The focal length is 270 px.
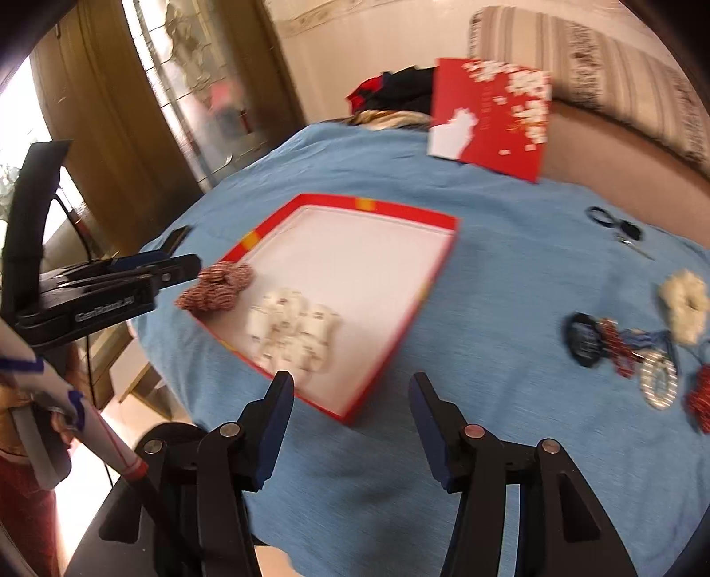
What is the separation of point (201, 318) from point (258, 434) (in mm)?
278

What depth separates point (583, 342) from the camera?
0.187 m

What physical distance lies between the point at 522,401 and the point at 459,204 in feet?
0.936

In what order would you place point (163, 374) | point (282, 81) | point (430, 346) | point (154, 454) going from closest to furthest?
point (154, 454) → point (430, 346) → point (163, 374) → point (282, 81)

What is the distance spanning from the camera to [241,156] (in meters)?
0.955

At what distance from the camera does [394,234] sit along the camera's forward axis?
0.334 m

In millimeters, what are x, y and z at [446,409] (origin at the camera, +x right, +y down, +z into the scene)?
(34, 36, 87)

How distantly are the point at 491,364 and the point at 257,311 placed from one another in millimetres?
207

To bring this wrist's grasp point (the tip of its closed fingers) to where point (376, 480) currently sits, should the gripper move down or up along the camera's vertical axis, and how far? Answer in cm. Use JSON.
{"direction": "down", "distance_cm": 9.2}

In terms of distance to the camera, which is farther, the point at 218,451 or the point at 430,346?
the point at 430,346

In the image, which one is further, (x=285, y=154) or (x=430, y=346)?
(x=285, y=154)

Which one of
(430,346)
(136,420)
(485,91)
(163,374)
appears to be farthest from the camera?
(136,420)

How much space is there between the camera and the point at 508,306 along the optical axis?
243 mm

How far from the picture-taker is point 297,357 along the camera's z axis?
218mm

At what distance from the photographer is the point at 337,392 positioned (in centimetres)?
22.2

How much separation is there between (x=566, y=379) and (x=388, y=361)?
0.555ft

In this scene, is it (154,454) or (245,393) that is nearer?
(154,454)

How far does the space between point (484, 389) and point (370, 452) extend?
0.106 metres

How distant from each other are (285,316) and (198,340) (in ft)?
0.477

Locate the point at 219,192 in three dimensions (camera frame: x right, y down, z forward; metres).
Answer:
(-0.339, -0.295, 0.604)

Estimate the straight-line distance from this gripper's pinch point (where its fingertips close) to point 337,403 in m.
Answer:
0.098

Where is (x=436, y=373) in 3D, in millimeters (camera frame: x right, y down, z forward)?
(73, 57, 219)

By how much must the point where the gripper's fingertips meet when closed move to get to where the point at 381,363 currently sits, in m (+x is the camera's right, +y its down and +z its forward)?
(0.023, 0.007, 0.079)

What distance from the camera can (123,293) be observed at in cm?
9.6

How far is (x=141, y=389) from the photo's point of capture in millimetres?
601

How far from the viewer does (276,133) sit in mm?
1011

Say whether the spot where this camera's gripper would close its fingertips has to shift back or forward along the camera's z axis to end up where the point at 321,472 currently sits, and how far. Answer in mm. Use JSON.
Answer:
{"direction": "forward", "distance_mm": 53}
